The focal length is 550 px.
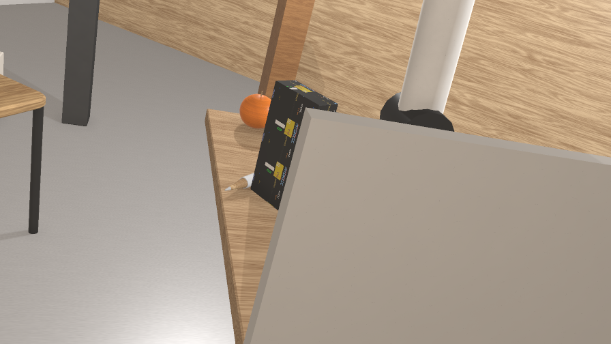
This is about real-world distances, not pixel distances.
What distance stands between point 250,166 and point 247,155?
38 millimetres

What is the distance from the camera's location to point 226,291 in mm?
1714

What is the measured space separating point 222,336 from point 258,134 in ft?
2.432

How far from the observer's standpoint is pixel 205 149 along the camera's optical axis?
8.467ft

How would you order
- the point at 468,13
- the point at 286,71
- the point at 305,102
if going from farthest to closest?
the point at 286,71 → the point at 468,13 → the point at 305,102

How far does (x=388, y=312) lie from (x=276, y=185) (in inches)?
13.25

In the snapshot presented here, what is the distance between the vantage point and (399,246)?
1.527ft

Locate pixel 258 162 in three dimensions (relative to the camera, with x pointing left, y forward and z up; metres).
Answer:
(0.071, 0.817, 0.015)

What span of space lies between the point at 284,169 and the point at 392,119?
278 millimetres

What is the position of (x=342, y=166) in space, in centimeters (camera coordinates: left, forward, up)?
(-2.8, 41.6, 0.4)

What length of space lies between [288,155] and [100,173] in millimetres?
1587

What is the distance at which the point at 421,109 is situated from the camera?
93.2 centimetres

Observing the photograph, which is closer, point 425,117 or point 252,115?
point 425,117

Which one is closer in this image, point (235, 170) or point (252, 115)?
point (235, 170)

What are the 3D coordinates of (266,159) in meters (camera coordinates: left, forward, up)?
(0.056, 0.803, 0.018)

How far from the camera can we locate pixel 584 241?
1.676 ft

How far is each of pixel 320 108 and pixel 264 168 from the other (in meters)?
0.142

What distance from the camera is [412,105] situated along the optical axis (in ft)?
3.072

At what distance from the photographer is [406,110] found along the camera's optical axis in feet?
3.106

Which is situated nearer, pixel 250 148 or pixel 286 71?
pixel 250 148

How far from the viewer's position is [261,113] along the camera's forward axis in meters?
1.025

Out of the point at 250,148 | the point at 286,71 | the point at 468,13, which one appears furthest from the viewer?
the point at 286,71

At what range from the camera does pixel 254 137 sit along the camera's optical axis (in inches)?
40.23
